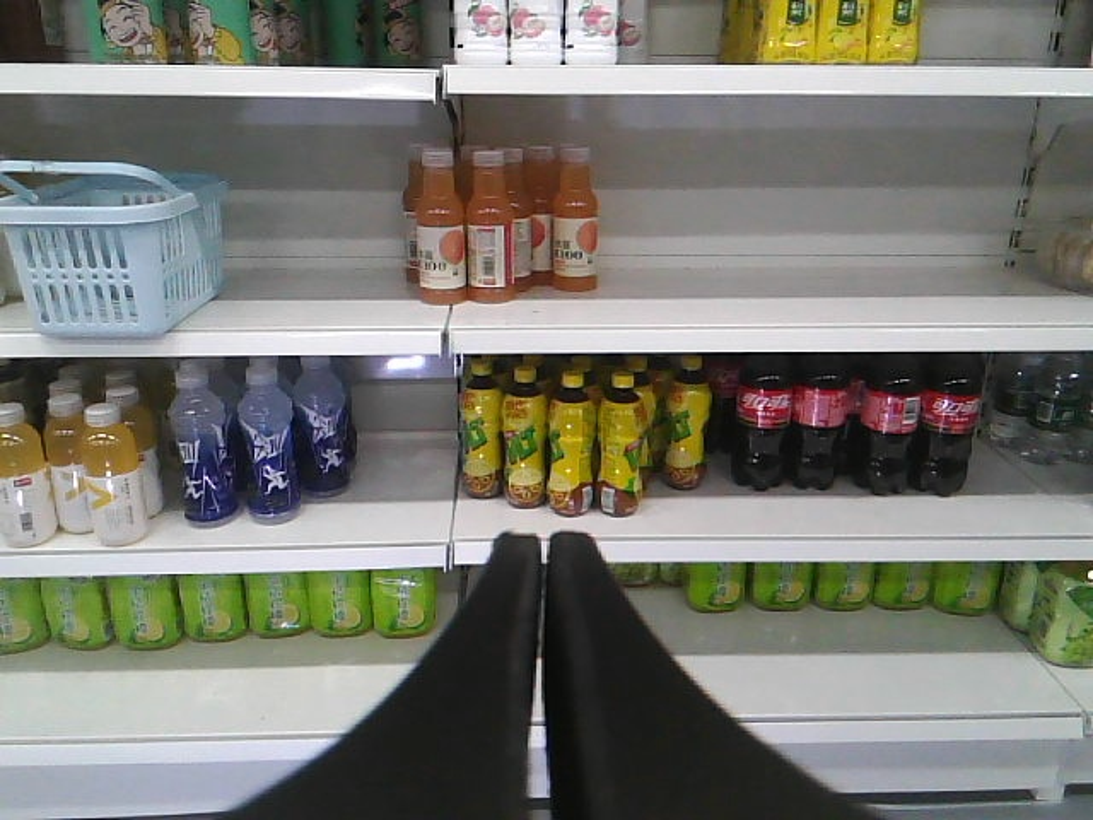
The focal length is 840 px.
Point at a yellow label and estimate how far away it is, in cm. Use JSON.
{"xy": [847, 33], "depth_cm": 101.1}
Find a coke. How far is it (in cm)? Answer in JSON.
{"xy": [764, 400], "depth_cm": 121.4}
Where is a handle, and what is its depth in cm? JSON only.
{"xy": [52, 169], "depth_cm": 89.6}
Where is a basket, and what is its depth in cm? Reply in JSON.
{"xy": [115, 246], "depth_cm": 92.5}
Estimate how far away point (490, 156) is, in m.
1.09
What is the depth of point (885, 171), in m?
1.32
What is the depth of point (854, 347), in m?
1.05
